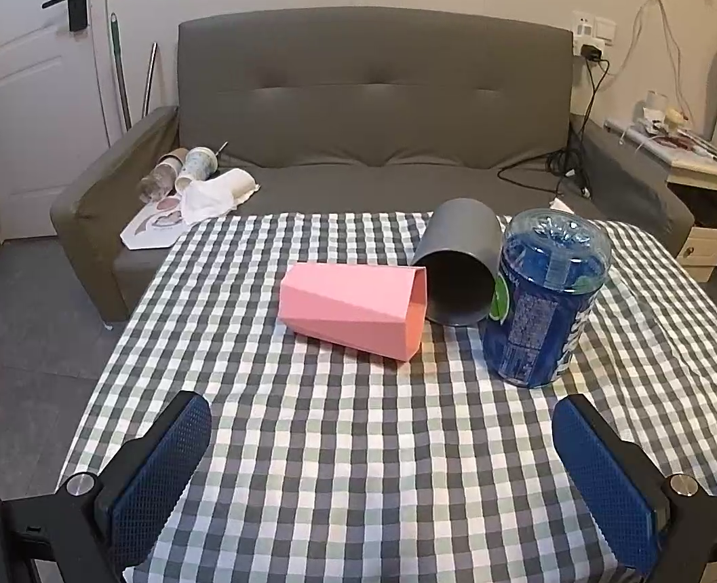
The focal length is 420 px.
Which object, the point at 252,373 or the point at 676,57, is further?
the point at 676,57

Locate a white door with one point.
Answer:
[34, 78]

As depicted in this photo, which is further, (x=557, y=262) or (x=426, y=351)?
(x=426, y=351)

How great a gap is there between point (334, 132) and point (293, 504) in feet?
3.38

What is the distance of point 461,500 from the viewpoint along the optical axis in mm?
206

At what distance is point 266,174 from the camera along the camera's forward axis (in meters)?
1.06

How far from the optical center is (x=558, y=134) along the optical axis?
3.494 ft

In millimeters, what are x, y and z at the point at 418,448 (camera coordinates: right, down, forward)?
(35, 93, 234)

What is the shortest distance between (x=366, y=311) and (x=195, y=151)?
3.036ft

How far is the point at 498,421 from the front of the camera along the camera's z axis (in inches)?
9.76

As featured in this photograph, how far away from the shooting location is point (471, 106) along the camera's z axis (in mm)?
1040

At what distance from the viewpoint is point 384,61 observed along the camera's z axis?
0.99 metres

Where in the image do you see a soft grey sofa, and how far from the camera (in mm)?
(373, 119), 1062 mm

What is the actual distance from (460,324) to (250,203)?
28.63 inches

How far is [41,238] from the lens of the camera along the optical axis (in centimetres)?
142.1

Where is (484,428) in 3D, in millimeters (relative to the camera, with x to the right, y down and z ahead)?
(78, 87, 244)

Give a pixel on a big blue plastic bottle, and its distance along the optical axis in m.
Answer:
(543, 302), 0.224 m

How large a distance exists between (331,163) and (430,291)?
854 mm

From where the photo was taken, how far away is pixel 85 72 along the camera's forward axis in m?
1.05

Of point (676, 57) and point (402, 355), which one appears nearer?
point (402, 355)
